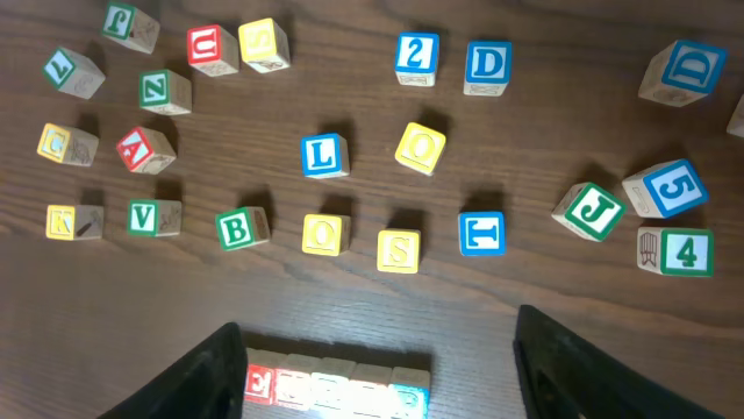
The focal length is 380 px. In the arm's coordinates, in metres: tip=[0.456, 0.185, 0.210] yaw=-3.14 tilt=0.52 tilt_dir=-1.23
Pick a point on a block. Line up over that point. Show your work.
Block: pixel (680, 79)
Spot straight below the gripper: (416, 270)
Gap right in the picture ≈ 0.171 m
Gap up in the picture ≈ 0.128 m
Picture right, in the arm's axes = (cos(yaw), sin(yaw)) = (cos(-3.14), sin(-3.14)) = (-1.000, -0.002)
Picture up, in the arm's axes = (-sin(yaw), cos(yaw)) = (0.002, -1.000)
Move = gap right × picture right + gap up × picture up = 0.171 × (-1.000, -0.002) + 0.128 × (0.002, -1.000) = (-0.171, -0.128) m
Goal = tip + move = (0.456, 0.185) + (-0.171, -0.128) = (0.285, 0.057) m
Distance to move = √((-0.171)² + (-0.128)²) = 0.214 m
Lined up to begin with (within 0.02 m)? 0.214 ≥ 0.02, so no
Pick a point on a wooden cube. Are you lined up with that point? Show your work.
Wooden cube: pixel (76, 77)
Spot straight below the gripper: (416, 270)
Gap right in the picture ≈ -0.309 m
Gap up in the picture ≈ 0.166 m
Picture right, in the arm's axes = (cos(yaw), sin(yaw)) = (cos(-3.14), sin(-3.14)) = (-1.000, -0.002)
Picture up, in the arm's axes = (-sin(yaw), cos(yaw)) = (0.002, -1.000)
Move = gap right × picture right + gap up × picture up = -0.309 × (-1.000, -0.002) + 0.166 × (0.002, -1.000) = (0.309, -0.165) m
Goal = tip + move = (0.456, 0.185) + (0.309, -0.165) = (0.765, 0.020) m
Distance to move = √(0.309² + (-0.165)²) = 0.350 m
Lined up (within 0.02 m)? 0.350 ≥ 0.02, so no
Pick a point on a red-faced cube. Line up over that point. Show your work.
Red-faced cube: pixel (213, 44)
Spot straight below the gripper: (416, 270)
Gap right in the picture ≈ -0.165 m
Gap up in the picture ≈ 0.180 m
Picture right, in the arm's axes = (cos(yaw), sin(yaw)) = (cos(-3.14), sin(-3.14)) = (-1.000, -0.002)
Picture up, in the arm's axes = (-sin(yaw), cos(yaw)) = (0.002, -1.000)
Move = gap right × picture right + gap up × picture up = -0.165 × (-1.000, -0.002) + 0.180 × (0.002, -1.000) = (0.165, -0.180) m
Goal = tip + move = (0.456, 0.185) + (0.165, -0.180) = (0.621, 0.005) m
Distance to move = √(0.165² + (-0.180)²) = 0.244 m
Lined up to begin with (within 0.02 m)? 0.244 ≥ 0.02, so no
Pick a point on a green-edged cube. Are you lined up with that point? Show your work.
Green-edged cube: pixel (589, 210)
Spot straight below the gripper: (416, 270)
Gap right in the picture ≈ 0.117 m
Gap up in the picture ≈ 0.044 m
Picture right, in the arm's axes = (cos(yaw), sin(yaw)) = (cos(-3.14), sin(-3.14)) = (-1.000, -0.002)
Picture up, in the arm's axes = (-sin(yaw), cos(yaw)) = (0.002, -1.000)
Move = gap right × picture right + gap up × picture up = 0.117 × (-1.000, -0.002) + 0.044 × (0.002, -1.000) = (-0.117, -0.044) m
Goal = tip + move = (0.456, 0.185) + (-0.117, -0.044) = (0.339, 0.141) m
Distance to move = √((-0.117)² + (-0.044)²) = 0.125 m
Lined up (within 0.02 m)? 0.125 ≥ 0.02, so no
